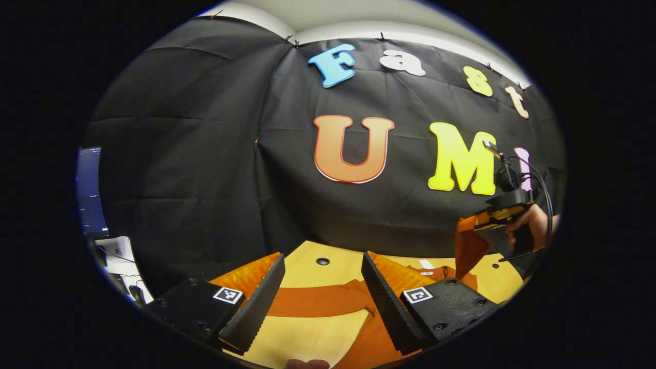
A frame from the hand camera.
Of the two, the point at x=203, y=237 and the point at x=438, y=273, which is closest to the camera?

point at x=438, y=273

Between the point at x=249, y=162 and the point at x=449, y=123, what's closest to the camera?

point at x=449, y=123

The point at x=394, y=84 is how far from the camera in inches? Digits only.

21.3

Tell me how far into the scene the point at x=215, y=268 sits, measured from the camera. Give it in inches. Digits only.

21.3

